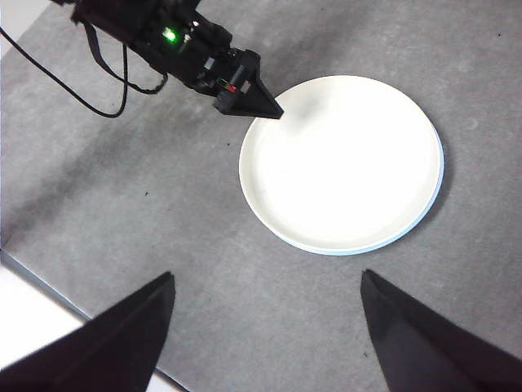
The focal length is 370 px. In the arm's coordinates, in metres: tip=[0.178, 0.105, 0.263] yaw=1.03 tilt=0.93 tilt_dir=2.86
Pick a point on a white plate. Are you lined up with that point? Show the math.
White plate: at (342, 164)
Where the gripper would land, going straight down: (354, 361)
Offset right in the image ≈ 0.011 m (measured parallel to the ground, though from here the point appears left of the landing spot)
Offset up in the image ≈ 0.194 m
Image right, in the arm's axes = (cos(yaw), sin(yaw)) = (cos(1.03), sin(1.03)) = (0.515, 0.857)
Image up, in the arm's axes = (-sin(yaw), cos(yaw)) = (-0.857, 0.515)
Move = offset right × image right + offset up × image up = 0.011 × (0.515, 0.857) + 0.194 × (-0.857, 0.515) = (-0.161, 0.109) m
Target = tip + move = (0.178, 0.105) + (-0.161, 0.109) = (0.017, 0.214) m
Distance to move = √((-0.161)² + 0.109²) = 0.194 m
Lined up (within 0.02 m)? 0.194 ≥ 0.02, so no
